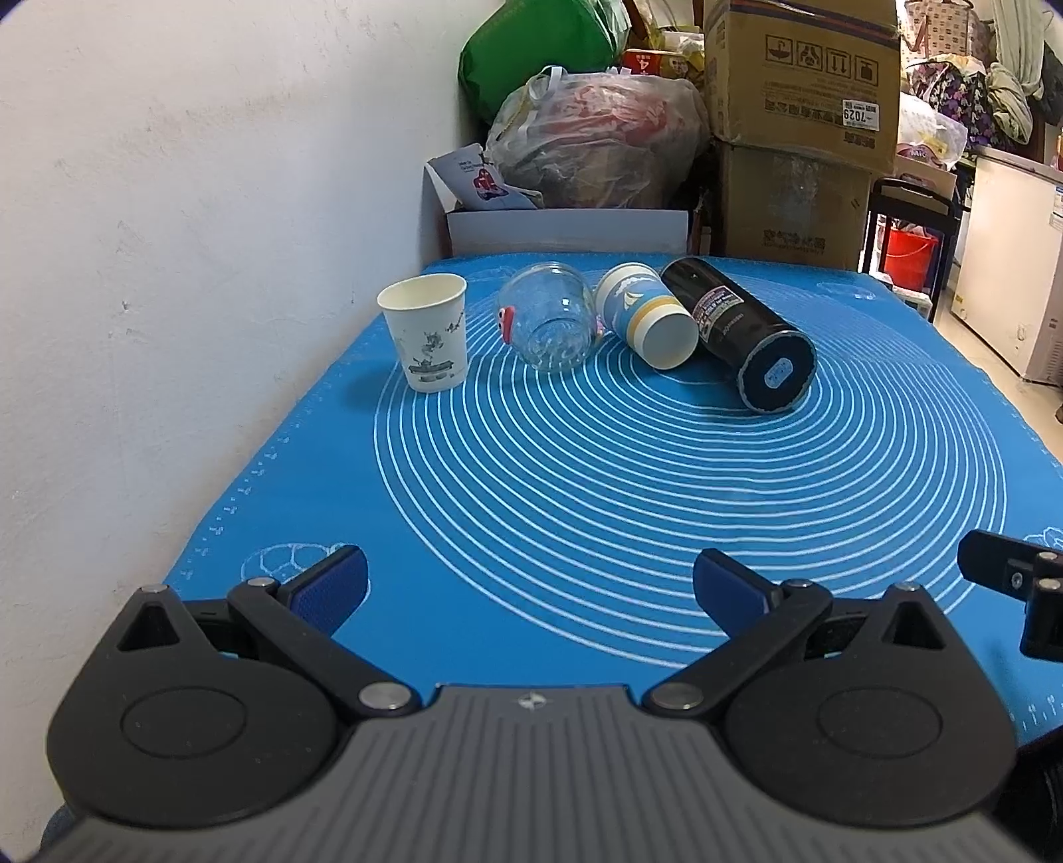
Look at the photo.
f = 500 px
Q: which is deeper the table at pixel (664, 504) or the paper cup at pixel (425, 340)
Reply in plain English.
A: Farther: the paper cup
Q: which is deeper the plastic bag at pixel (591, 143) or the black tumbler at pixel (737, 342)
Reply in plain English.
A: Farther: the plastic bag
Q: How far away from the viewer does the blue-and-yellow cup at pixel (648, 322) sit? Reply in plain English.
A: I'd say 14.5 in.
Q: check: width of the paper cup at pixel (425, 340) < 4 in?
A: yes
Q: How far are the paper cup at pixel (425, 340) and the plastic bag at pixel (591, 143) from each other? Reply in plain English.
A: 20.1 in or so.
